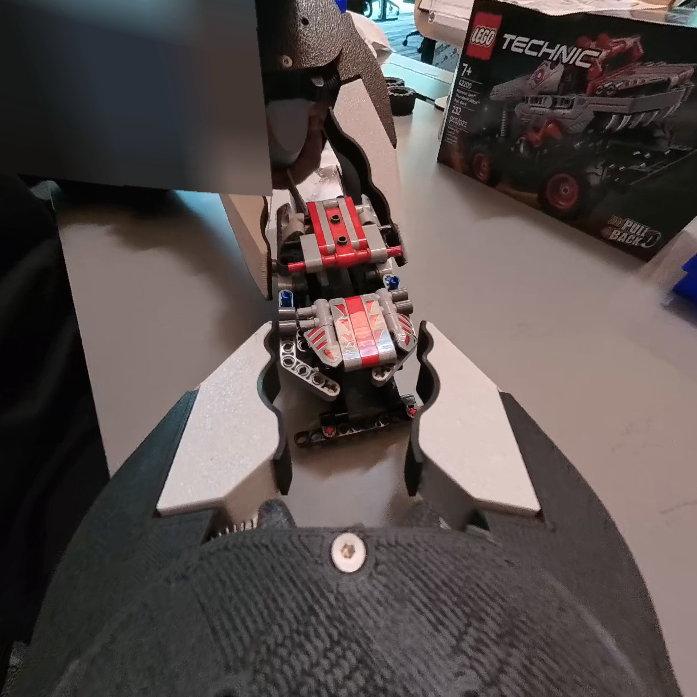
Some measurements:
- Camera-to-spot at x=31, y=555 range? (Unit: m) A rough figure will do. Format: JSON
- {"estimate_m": 0.21}
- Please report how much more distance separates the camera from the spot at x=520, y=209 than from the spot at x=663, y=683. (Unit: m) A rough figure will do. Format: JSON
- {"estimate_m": 0.28}
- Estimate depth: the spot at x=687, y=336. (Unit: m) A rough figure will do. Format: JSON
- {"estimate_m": 0.22}
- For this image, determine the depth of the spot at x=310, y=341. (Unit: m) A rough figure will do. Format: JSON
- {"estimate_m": 0.13}
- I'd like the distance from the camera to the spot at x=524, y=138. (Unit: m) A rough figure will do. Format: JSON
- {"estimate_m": 0.30}
